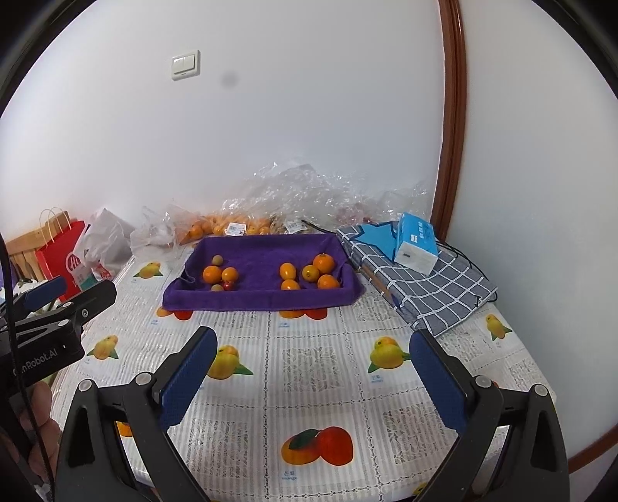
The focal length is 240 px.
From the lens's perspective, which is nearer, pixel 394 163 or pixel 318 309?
pixel 318 309

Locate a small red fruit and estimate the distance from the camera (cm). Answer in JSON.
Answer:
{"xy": [228, 285], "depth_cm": 42.5}

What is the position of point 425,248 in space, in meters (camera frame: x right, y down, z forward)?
(0.232, -0.029, 0.454)

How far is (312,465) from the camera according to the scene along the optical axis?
7.61 inches

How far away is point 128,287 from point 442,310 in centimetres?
66.4

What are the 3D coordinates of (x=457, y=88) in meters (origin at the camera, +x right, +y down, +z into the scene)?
(0.440, -0.533, 0.476)

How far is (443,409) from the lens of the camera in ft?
0.225

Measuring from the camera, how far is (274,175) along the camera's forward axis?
0.643 meters

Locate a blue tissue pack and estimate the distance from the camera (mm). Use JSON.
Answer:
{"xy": [415, 247], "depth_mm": 452}

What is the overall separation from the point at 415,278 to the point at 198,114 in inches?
27.76

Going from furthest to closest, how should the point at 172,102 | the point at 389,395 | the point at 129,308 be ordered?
1. the point at 172,102
2. the point at 129,308
3. the point at 389,395

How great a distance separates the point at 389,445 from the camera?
0.690 ft

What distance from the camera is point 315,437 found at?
0.224 metres

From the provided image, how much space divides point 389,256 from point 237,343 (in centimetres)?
35.4

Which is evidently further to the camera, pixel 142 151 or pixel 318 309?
pixel 142 151

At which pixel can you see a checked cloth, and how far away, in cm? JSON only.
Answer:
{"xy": [421, 286], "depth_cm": 43.7}

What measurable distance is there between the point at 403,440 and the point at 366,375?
0.109m

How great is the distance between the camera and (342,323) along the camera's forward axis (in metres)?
0.385

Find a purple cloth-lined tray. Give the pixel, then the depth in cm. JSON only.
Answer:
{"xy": [267, 299], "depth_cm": 39.3}

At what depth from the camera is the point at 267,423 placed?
237mm

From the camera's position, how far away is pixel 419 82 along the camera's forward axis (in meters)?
0.513
